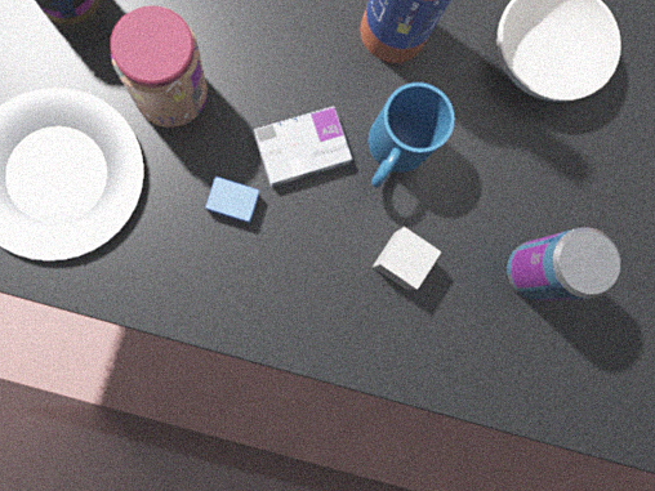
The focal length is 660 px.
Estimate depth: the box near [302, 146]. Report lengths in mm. 705 mm
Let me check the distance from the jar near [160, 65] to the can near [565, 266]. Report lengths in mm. 410 mm
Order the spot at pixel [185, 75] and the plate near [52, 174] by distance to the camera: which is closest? the spot at pixel [185, 75]
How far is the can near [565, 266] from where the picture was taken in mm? 616 mm
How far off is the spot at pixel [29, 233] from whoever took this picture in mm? 676 mm
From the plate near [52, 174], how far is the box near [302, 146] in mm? 267 mm
